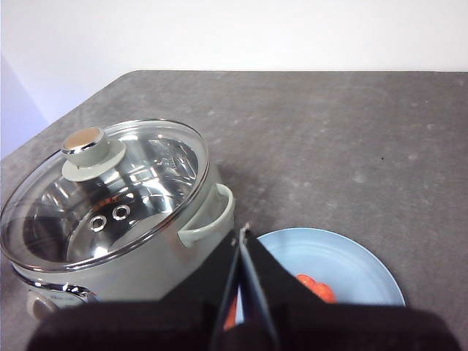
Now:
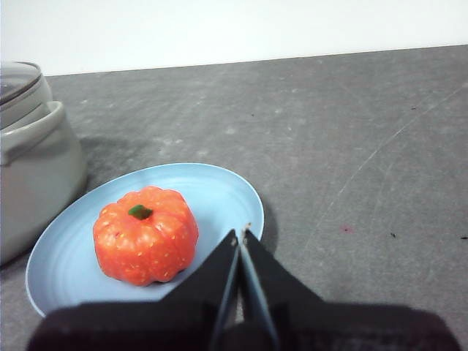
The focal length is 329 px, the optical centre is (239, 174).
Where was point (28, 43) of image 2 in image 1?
[155, 40]
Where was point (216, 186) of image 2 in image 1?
[352, 259]
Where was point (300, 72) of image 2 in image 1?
[436, 97]
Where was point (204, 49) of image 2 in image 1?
[326, 55]
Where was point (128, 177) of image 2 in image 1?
[270, 237]
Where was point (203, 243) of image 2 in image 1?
hidden
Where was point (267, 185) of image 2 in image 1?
[404, 265]
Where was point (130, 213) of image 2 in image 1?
hidden
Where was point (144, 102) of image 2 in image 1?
[267, 121]
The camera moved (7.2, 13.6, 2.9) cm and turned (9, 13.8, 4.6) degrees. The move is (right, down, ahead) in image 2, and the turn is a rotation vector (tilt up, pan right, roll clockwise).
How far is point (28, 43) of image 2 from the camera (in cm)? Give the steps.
In image 1: (155, 40)
Lens distortion: small
With the camera's turn undone = (155, 40) rotated by (-9, -13.8, -4.6) degrees = (61, 98)
Parallax in y = 98 - 43 = 55 px
Pixels from centre = 98 - 174 = -76 px
Depth = (focal length × move down - pixels from centre × move ahead) / parallax = (329 × 13.6 - (-76) × 2.9) / 55 = (4474.4 - (-220.4)) / 55 = 4694.8 / 55 = 85.4 cm
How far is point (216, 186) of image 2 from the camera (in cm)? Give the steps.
In image 1: (352, 259)
Lens distortion: small
With the camera's turn undone = (352, 259) rotated by (-9, -13.8, -4.6) degrees = (280, 304)
Parallax in y = 304 - 186 = 118 px
Pixels from centre = 304 - 174 = 130 px
Depth = (focal length × move down - pixels from centre × move ahead) / parallax = (329 × 13.6 - 130 × 2.9) / 118 = (4474.4 - 377) / 118 = 4097.4 / 118 = 34.7 cm
